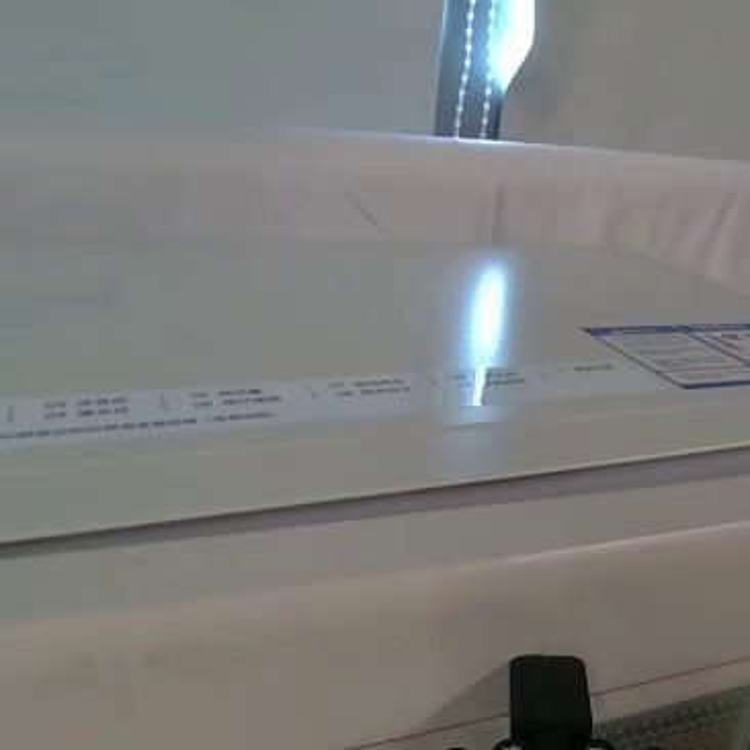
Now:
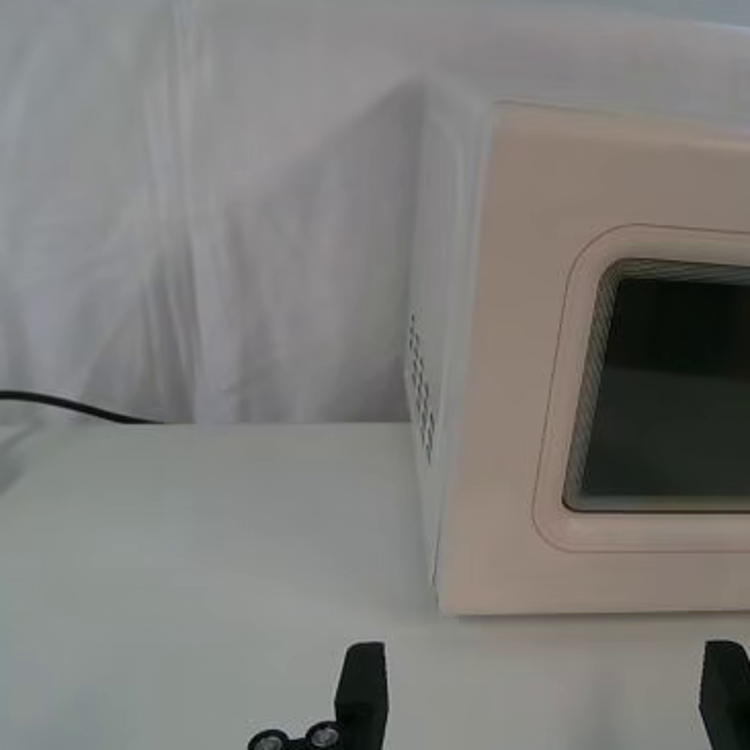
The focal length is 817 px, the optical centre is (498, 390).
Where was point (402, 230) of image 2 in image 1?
out of view
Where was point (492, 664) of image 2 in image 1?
out of view
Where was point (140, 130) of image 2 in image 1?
out of view
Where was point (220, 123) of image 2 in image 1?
out of view
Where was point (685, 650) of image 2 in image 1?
out of view
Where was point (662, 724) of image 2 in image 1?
out of view
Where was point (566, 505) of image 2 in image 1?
out of view
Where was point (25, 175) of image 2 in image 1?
out of view
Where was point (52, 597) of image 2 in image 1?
out of view
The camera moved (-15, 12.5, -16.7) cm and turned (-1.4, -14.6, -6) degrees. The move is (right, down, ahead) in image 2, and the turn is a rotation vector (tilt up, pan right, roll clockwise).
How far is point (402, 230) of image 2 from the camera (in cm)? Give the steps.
In image 1: out of view, so can't triangulate
Depth ≈ 62.4 cm
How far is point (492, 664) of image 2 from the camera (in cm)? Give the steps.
In image 1: out of view, so can't triangulate
Depth ≈ 39.4 cm
